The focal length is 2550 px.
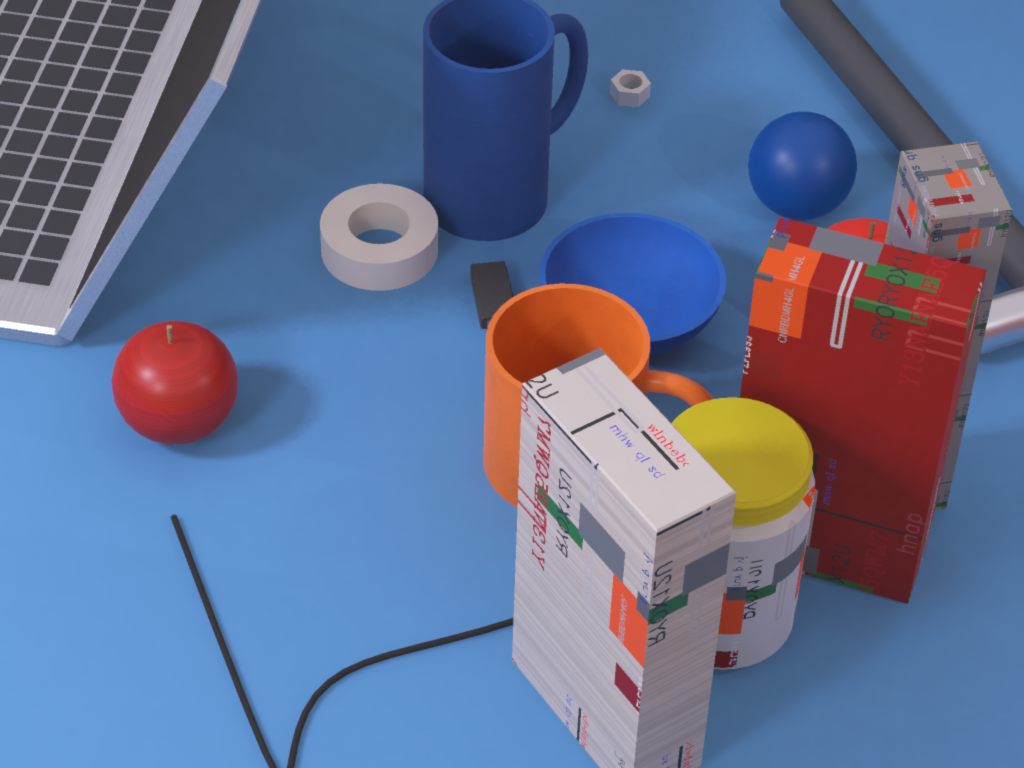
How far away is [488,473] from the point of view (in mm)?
1214

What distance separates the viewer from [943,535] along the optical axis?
119.9cm

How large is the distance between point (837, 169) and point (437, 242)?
20.9 centimetres

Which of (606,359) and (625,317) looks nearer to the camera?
(606,359)

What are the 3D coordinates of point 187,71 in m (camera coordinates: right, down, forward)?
(-0.162, -0.156, 1.272)

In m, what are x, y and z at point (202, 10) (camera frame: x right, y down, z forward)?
(-0.168, -0.203, 1.386)

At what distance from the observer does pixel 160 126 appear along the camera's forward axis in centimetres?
126.6

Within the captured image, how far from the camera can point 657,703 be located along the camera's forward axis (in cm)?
104.5

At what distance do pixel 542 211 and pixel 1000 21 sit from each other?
1.041 ft

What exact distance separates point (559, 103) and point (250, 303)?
0.656 feet

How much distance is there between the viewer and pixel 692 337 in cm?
126.0

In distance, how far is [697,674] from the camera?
1.049 m

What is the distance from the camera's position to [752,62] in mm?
1439

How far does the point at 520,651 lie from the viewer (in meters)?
1.128

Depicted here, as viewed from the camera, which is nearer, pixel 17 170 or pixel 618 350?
pixel 618 350

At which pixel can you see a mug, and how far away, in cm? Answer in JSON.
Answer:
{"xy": [493, 112], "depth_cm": 126.9}

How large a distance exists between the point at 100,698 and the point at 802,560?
0.314m

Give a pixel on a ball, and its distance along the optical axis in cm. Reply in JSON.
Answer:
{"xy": [802, 165], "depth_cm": 130.8}

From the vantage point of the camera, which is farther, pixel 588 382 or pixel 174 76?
pixel 174 76
